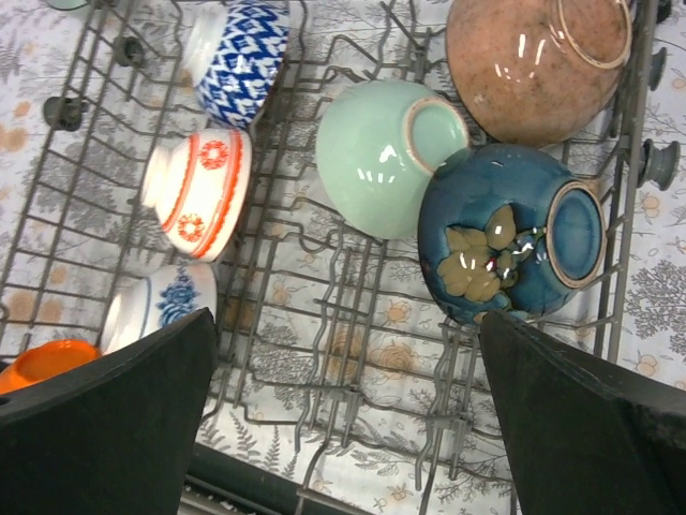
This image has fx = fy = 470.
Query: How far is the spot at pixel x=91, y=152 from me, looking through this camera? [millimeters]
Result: Maybe 504 millimeters.
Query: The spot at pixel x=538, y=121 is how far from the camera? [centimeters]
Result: About 29.5 centimeters from the camera.
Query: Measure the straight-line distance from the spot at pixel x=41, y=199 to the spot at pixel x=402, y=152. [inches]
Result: Around 16.9 inches, point to point.
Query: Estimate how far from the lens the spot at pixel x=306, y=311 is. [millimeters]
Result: Close to 370 millimeters.
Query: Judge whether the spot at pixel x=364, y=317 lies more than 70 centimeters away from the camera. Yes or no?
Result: no
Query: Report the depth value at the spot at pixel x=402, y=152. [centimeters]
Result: That's 29.2 centimeters.
